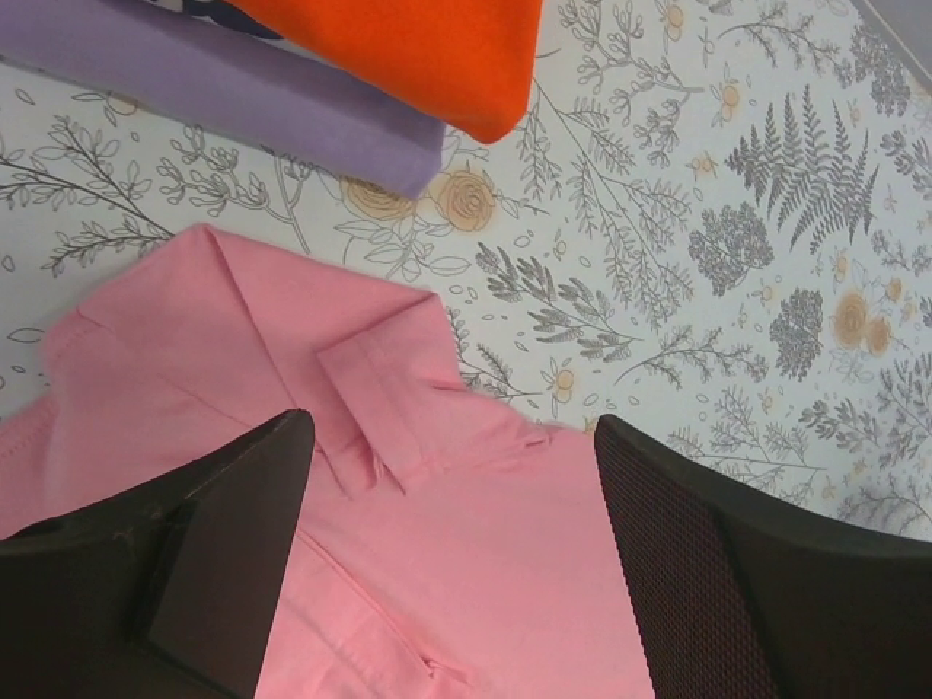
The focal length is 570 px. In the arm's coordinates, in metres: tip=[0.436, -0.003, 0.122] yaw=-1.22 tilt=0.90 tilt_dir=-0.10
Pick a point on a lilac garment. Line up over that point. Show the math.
Lilac garment: at (219, 79)
Going straight down, the gripper lands at: (346, 382)
Error right in the image ~ -0.045 m
Error up in the image ~ 0.105 m
Image right, in the arm's axes = (cos(yaw), sin(yaw)) = (cos(-1.22), sin(-1.22)) = (0.344, -0.939)
Image up, in the arm's axes = (-sin(yaw), cos(yaw)) = (0.939, 0.344)
Move = error right * image right + error up * image up = -0.045 * (0.344, -0.939) + 0.105 * (0.939, 0.344) = (0.083, 0.078) m
Goal = tip + move = (0.436, -0.003) + (0.083, 0.078) = (0.519, 0.075) m
Length of the move = sqrt(0.083**2 + 0.078**2) = 0.114 m
Lined up to begin with (within 0.02 m)? 0.114 >= 0.02, so no
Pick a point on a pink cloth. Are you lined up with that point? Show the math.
Pink cloth: at (455, 571)
Going straight down, the gripper lands at: (346, 382)
Error right in the image ~ 0.058 m
Error up in the image ~ -0.099 m
Image right, in the arm's axes = (cos(yaw), sin(yaw)) = (cos(-1.22), sin(-1.22)) = (0.344, -0.939)
Image up, in the arm's axes = (-sin(yaw), cos(yaw)) = (0.939, 0.344)
Move = error right * image right + error up * image up = 0.058 * (0.344, -0.939) + (-0.099) * (0.939, 0.344) = (-0.073, -0.089) m
Goal = tip + move = (0.436, -0.003) + (-0.073, -0.089) = (0.363, -0.092) m
Length of the move = sqrt((-0.073)**2 + (-0.089)**2) = 0.115 m
Lined up (within 0.02 m)? 0.115 >= 0.02, so no
